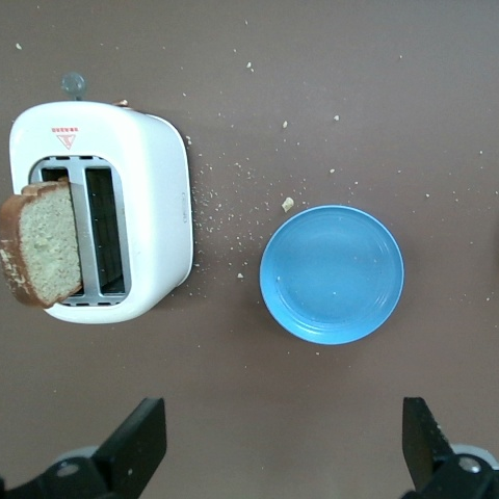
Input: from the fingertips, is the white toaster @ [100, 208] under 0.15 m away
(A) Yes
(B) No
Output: (B) No
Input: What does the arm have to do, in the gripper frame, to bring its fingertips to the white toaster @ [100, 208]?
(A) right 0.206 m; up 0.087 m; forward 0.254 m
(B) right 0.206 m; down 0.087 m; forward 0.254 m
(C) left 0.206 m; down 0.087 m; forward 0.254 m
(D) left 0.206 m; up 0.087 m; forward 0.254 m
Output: (D) left 0.206 m; up 0.087 m; forward 0.254 m
